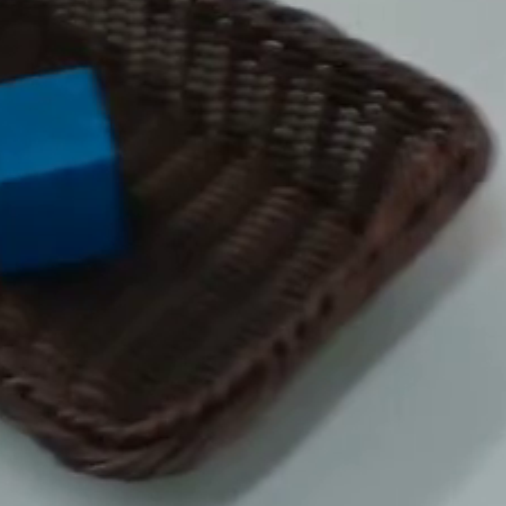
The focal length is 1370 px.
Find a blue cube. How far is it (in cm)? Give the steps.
Position in the image: (43, 156)
Endpoints: (26, 77), (64, 264)
Apparent size = √((64 - 26)² + (264 - 77)²) = 191 px
Physical size ≈ 7.0 cm
Depth = focal length · physical size / apparent size = 1370 · 7.0 / 191 = 50.2 cm
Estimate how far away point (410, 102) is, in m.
0.480
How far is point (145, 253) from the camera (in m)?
0.511
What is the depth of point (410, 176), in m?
0.477
